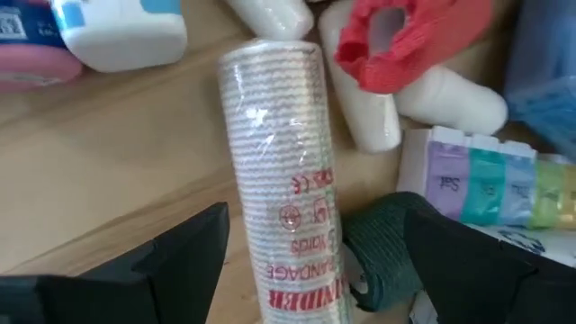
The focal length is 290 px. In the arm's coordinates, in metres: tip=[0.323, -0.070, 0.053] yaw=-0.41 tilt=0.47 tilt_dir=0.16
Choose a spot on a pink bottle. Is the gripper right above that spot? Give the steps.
Pink bottle: pixel (39, 64)
Where the gripper would land: (300, 206)
Error right in the picture ≈ -0.089 m
Error up in the picture ≈ 0.054 m
Picture right, in the arm's axes = (cos(yaw), sin(yaw)) = (cos(-0.41), sin(-0.41)) = (0.917, -0.399)
Picture up, in the arm's axes = (-sin(yaw), cos(yaw)) = (0.399, 0.917)
Move = error right · picture right + error up · picture up = -0.089 · (0.917, -0.399) + 0.054 · (0.399, 0.917) = (-0.060, 0.085) m
Target = tip + move = (0.323, -0.070) + (-0.060, 0.085) = (0.263, 0.015) m
Length of the move = √((-0.060)² + 0.085²) = 0.104 m
Lined up (within 0.02 m)? 0.104 ≥ 0.02, so no
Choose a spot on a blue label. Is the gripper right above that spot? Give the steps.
Blue label: pixel (29, 27)
Where the gripper would land: (300, 206)
Error right in the picture ≈ -0.089 m
Error up in the picture ≈ 0.065 m
Picture right, in the arm's axes = (cos(yaw), sin(yaw)) = (cos(-0.41), sin(-0.41)) = (0.917, -0.399)
Picture up, in the arm's axes = (-sin(yaw), cos(yaw)) = (0.399, 0.917)
Move = error right · picture right + error up · picture up = -0.089 · (0.917, -0.399) + 0.065 · (0.399, 0.917) = (-0.056, 0.095) m
Target = tip + move = (0.323, -0.070) + (-0.056, 0.095) = (0.267, 0.025) m
Length of the move = √((-0.056)² + 0.095²) = 0.110 m
Lined up (within 0.02 m)? 0.110 ≥ 0.02, so no
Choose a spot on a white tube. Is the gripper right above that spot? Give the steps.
White tube: pixel (443, 100)
Where the gripper would land: (300, 206)
Error right in the picture ≈ 0.093 m
Error up in the picture ≈ 0.049 m
Picture right, in the arm's axes = (cos(yaw), sin(yaw)) = (cos(-0.41), sin(-0.41)) = (0.917, -0.399)
Picture up, in the arm's axes = (-sin(yaw), cos(yaw)) = (0.399, 0.917)
Move = error right · picture right + error up · picture up = 0.093 · (0.917, -0.399) + 0.049 · (0.399, 0.917) = (0.105, 0.008) m
Target = tip + move = (0.323, -0.070) + (0.105, 0.008) = (0.428, -0.062) m
Length of the move = √(0.105² + 0.008²) = 0.105 m
Lined up (within 0.02 m)? 0.105 ≥ 0.02, so no
